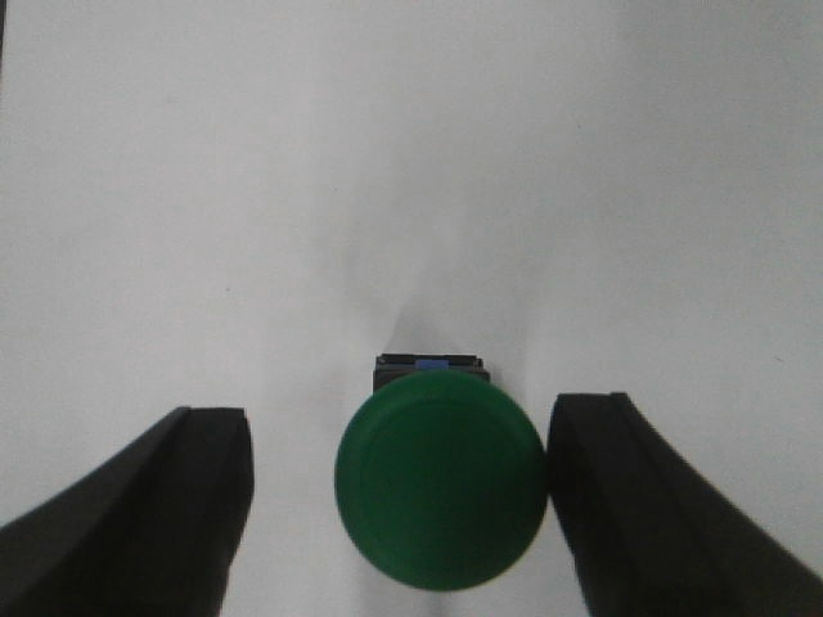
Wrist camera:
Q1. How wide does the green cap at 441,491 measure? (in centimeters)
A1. approximately 3.8cm

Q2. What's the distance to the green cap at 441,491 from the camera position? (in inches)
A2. approximately 4.4in

